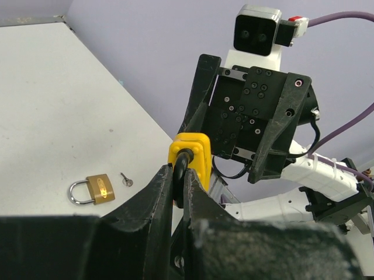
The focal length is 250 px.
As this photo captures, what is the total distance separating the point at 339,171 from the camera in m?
0.448

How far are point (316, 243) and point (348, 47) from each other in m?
0.786

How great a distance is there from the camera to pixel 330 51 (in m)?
0.672

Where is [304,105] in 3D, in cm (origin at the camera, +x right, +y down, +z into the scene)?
(14.3, -4.2, 30.6)

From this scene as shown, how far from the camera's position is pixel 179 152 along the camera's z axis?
0.170m

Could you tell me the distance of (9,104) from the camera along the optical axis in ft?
1.833

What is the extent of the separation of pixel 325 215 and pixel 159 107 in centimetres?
60.9

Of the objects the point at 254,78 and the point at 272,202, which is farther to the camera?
the point at 272,202

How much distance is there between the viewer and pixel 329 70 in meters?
0.691

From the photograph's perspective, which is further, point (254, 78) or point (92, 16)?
point (92, 16)

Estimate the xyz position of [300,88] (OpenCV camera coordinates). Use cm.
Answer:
(10.4, -4.7, 23.1)

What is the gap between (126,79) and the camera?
2.939 feet

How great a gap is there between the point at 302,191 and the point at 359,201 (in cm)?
11.1

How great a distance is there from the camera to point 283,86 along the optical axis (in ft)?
0.778

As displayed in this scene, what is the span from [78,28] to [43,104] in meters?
0.401

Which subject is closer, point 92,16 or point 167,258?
point 167,258

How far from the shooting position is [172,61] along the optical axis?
2.666 feet
